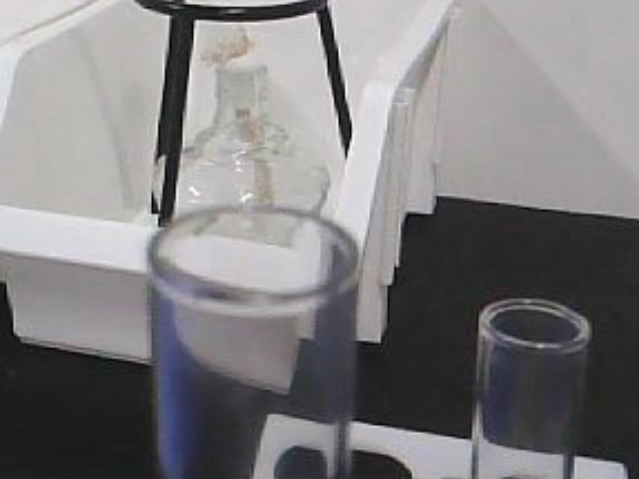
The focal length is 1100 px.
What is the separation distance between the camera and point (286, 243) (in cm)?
10.7

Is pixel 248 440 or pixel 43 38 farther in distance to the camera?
pixel 43 38

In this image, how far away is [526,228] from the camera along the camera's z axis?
561 mm

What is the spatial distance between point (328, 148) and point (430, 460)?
28.0 centimetres

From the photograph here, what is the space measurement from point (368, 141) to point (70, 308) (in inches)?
5.19

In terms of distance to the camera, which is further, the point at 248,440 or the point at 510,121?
the point at 510,121

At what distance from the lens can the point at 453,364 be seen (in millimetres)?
436

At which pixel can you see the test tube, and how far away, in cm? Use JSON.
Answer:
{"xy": [246, 373], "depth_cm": 9.1}

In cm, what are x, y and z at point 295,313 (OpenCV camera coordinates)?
(-0.2, 0.6, 9.3)

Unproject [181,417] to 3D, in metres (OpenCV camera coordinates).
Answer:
(-0.012, 0.015, 0.093)

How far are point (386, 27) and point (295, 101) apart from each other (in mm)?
96

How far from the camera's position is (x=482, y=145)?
581 millimetres

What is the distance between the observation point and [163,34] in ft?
1.771

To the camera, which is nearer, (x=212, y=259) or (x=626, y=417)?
(x=212, y=259)

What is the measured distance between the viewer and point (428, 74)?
0.508m

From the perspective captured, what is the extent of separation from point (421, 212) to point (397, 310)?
0.333 ft

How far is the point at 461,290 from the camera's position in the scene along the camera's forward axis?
0.495 meters

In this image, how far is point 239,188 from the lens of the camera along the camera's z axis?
1.522ft
